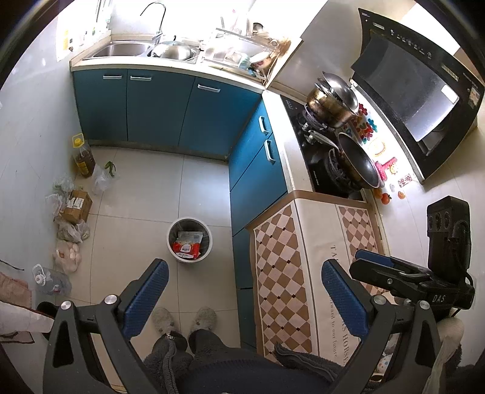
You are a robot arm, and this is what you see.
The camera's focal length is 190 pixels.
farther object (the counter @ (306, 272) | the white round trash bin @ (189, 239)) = white round trash bin
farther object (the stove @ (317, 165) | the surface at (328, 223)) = stove @ (317, 165)
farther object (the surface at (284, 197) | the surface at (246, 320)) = surface at (246, 320)
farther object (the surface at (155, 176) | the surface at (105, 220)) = surface at (155, 176)
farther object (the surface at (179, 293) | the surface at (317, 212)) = surface at (179, 293)
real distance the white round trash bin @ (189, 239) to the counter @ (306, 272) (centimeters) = 67.8
